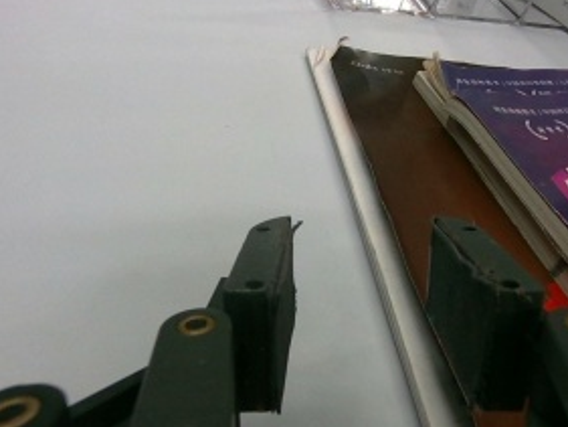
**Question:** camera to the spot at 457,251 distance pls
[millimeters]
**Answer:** Looks like 84 millimeters.

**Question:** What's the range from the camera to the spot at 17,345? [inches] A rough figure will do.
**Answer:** It's 5 inches away.

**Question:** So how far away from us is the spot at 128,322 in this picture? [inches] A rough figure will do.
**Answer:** 5 inches.

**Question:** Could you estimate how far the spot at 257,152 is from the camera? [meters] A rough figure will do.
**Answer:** I'd estimate 0.19 meters.

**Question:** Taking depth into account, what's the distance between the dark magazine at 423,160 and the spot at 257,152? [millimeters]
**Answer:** About 76 millimeters, straight-line.

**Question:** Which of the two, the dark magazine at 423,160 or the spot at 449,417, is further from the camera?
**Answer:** The dark magazine at 423,160, I'd say.

